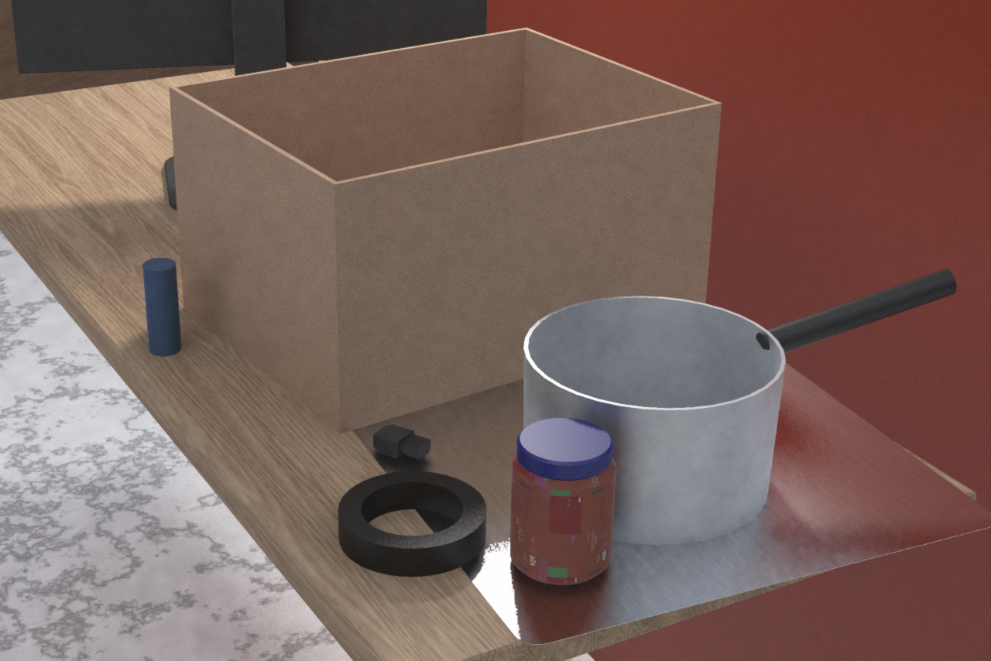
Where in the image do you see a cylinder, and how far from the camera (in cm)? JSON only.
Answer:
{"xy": [162, 306], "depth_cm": 149.9}

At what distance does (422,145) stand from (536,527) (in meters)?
0.628

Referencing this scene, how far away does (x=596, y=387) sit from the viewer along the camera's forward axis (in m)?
1.401

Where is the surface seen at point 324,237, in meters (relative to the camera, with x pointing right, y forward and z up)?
(-0.137, 1.337, 0.074)

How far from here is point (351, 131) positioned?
1.648m

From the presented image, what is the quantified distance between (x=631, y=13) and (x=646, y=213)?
600 mm

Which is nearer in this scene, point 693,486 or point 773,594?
point 693,486

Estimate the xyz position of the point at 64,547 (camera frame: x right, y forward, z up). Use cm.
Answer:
(-69.1, 269.2, -34.8)

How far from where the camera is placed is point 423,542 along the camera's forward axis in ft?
3.944

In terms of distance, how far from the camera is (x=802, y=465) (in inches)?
53.61

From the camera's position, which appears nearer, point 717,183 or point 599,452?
point 599,452

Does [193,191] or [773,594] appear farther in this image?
[773,594]

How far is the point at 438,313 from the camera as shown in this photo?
1409 millimetres

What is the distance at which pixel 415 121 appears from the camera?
168.8cm

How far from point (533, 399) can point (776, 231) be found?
69.2cm

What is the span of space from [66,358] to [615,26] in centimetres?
164.2

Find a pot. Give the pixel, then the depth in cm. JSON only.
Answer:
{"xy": [684, 366], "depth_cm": 139.3}

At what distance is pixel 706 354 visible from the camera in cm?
137.9

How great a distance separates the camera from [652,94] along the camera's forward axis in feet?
5.188
